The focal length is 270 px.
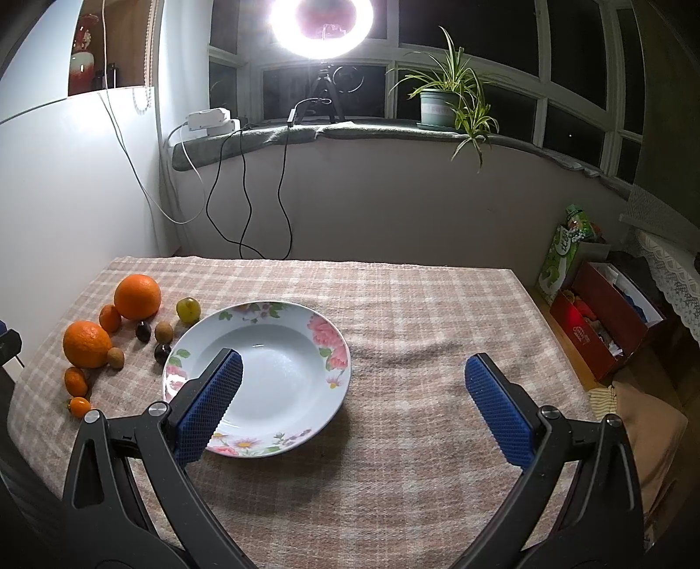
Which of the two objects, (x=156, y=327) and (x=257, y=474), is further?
(x=156, y=327)

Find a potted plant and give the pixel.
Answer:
[442,105]

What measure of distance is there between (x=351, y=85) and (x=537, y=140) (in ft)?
3.558

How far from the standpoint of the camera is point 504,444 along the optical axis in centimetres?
6.5

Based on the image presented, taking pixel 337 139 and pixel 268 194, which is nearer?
pixel 337 139

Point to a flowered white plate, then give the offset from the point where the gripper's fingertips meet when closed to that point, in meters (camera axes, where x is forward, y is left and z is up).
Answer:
[257,367], offset (0.120, 0.095, -0.055)

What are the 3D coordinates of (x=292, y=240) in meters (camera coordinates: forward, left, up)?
(0.716, 0.159, 0.098)

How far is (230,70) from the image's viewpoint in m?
0.918

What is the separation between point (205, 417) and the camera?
0.072 metres

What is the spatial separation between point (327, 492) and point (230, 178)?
0.674 meters

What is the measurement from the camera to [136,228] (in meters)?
0.529

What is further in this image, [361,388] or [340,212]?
[340,212]

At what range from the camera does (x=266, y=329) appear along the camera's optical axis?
0.911 ft

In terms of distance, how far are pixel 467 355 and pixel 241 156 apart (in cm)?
62.9

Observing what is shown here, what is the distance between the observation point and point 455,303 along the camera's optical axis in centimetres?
34.1

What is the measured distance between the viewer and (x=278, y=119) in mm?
1224

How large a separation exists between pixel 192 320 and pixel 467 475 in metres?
0.342

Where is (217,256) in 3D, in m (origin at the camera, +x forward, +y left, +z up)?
(0.740, 0.402, 0.060)

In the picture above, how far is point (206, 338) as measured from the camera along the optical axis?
252mm
